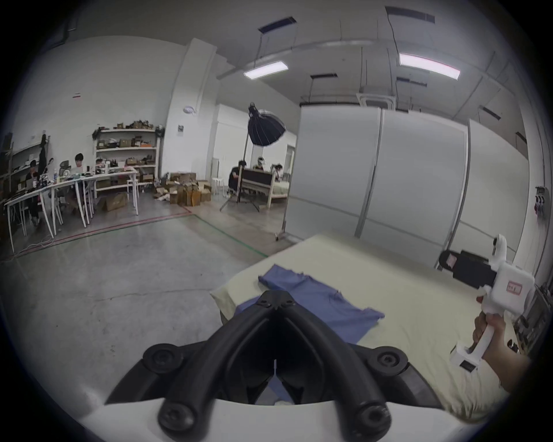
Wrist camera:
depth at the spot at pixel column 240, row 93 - 553.2 centimetres
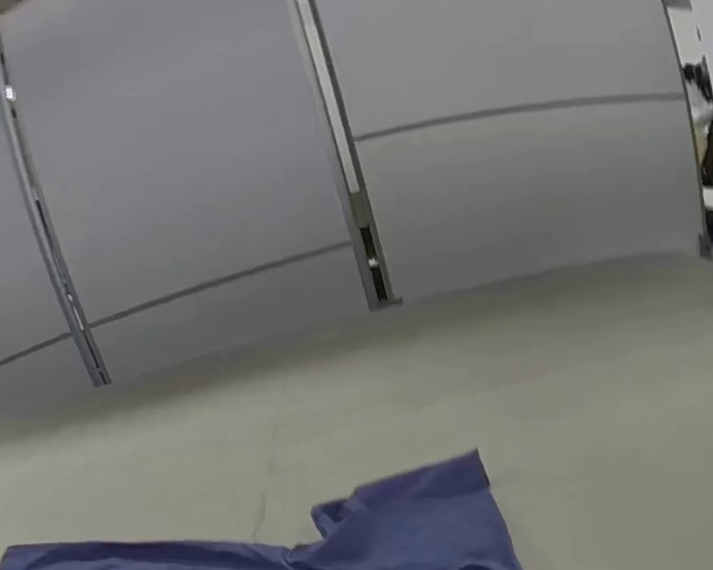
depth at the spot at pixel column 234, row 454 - 61.1 centimetres
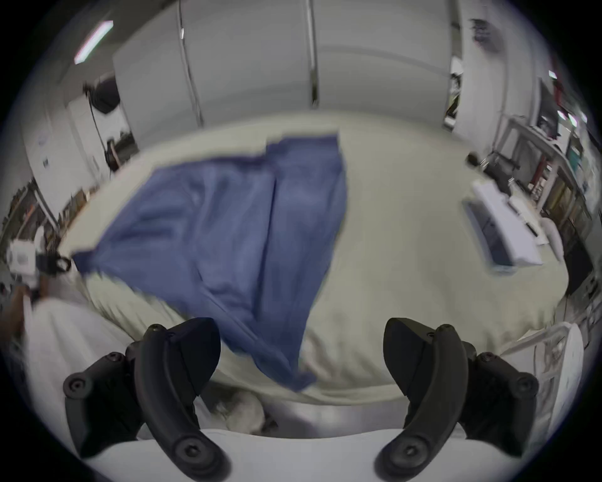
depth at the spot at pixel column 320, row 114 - 64.9 centimetres
